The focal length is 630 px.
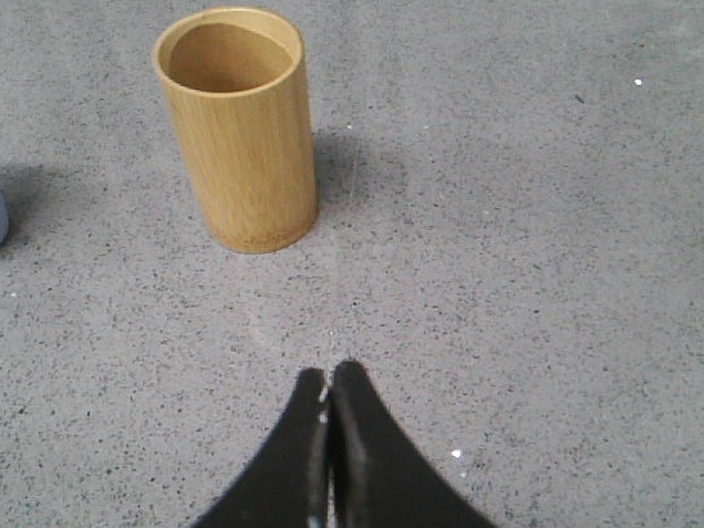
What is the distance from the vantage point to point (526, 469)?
329 millimetres

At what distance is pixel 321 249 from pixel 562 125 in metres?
0.21

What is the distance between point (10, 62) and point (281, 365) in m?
0.39

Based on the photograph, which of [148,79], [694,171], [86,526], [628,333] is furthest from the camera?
[148,79]

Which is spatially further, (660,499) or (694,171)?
(694,171)

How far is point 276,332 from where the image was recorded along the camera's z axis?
37.5cm

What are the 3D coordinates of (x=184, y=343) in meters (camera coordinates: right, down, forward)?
(-0.099, 0.047, 0.371)

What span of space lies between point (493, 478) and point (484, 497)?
11mm

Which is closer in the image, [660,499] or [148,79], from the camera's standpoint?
[660,499]

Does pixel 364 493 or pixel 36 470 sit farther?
pixel 36 470

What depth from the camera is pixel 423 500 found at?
73 millimetres

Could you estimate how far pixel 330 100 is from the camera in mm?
505

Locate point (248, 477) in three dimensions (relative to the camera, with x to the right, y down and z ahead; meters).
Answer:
(-0.013, 0.026, 0.078)

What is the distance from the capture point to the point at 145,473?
1.072ft

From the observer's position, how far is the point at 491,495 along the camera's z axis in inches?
12.63

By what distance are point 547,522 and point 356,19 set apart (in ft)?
1.45

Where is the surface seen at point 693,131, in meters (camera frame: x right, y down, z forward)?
(0.251, -0.098, 0.478)

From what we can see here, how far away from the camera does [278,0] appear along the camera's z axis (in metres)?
0.59

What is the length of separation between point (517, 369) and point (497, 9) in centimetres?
36.6

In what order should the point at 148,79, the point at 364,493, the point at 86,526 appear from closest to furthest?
the point at 364,493 < the point at 86,526 < the point at 148,79

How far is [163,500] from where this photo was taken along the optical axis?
12.56 inches

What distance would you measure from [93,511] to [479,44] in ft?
1.50

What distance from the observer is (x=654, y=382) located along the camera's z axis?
0.36 meters
